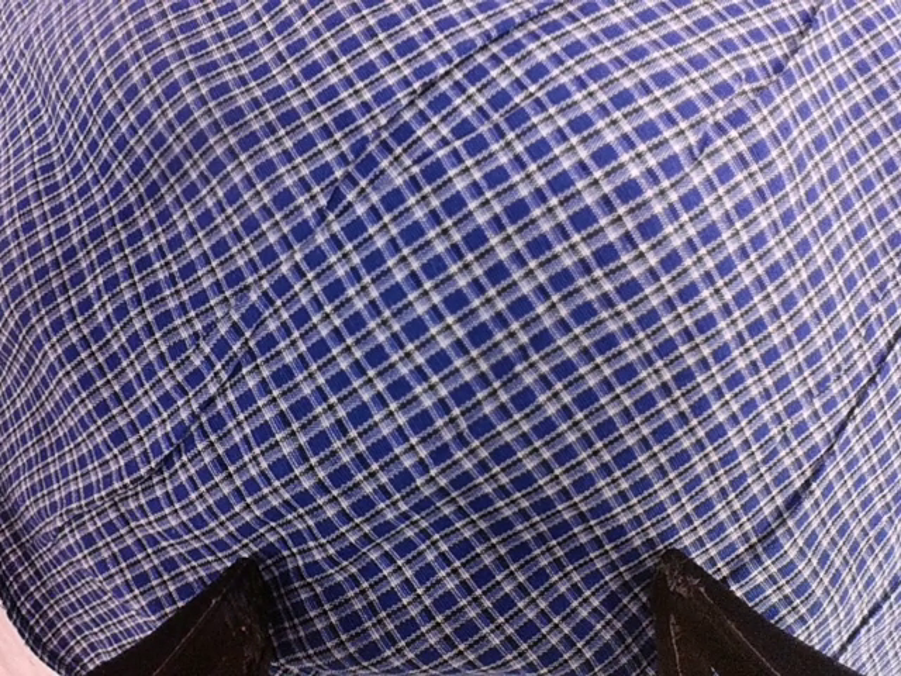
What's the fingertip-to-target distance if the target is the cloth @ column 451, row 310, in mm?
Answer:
around 56 mm
